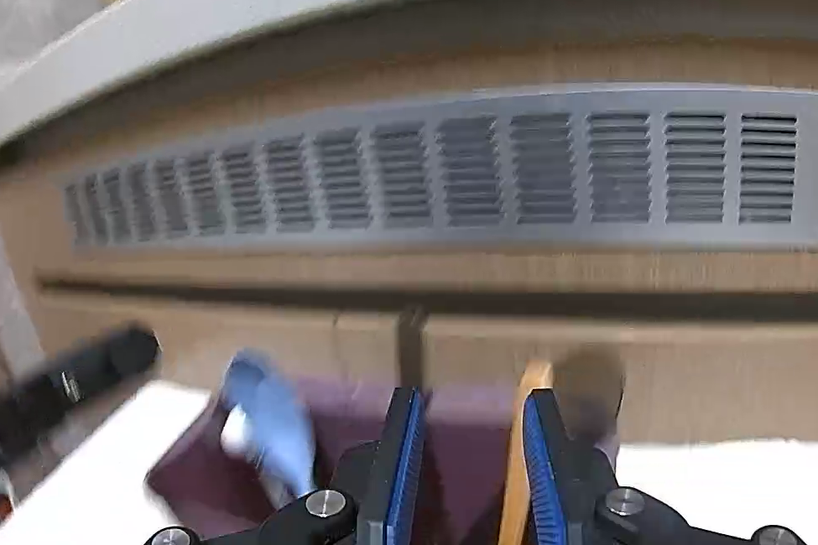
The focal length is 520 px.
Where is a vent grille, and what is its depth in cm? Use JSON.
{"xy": [684, 165], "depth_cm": 22.9}
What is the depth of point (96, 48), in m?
0.267
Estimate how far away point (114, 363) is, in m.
0.147
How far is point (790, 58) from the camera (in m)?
0.193
